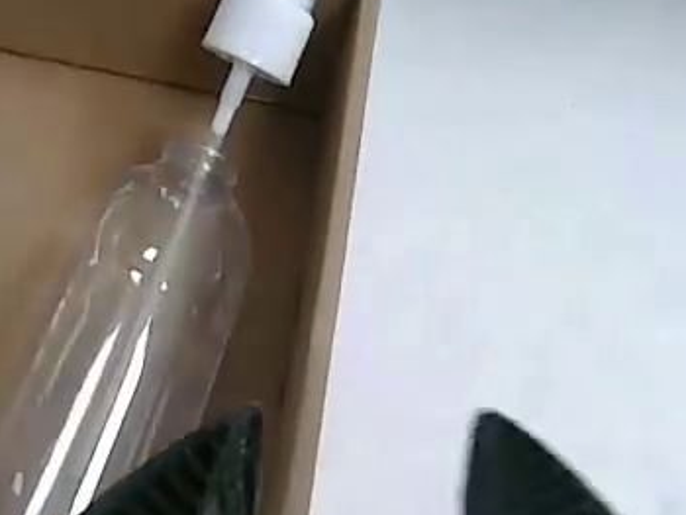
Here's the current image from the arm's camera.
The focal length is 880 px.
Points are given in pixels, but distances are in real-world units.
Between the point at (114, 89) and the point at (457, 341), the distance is 12.4 cm.
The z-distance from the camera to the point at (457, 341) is 24.3 cm.
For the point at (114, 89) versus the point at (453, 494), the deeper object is the point at (114, 89).
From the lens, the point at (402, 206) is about 26.5 cm away.
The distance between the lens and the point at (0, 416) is 20.3 cm.
